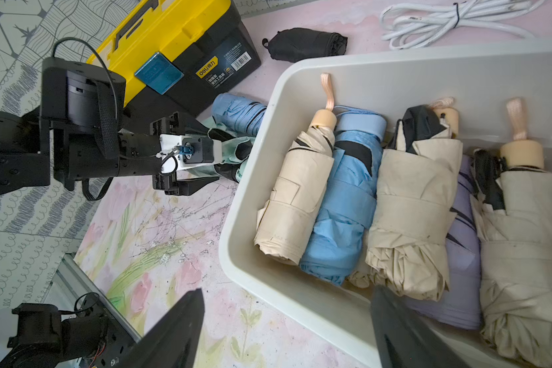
Which one is less far from the gripper tips: the light-blue umbrella seen at <238, 112> or the white storage box seen at <244, 220>? Answer: the white storage box
